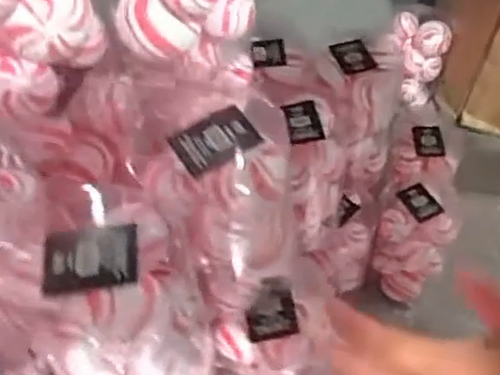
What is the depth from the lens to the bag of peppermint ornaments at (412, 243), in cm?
106.1
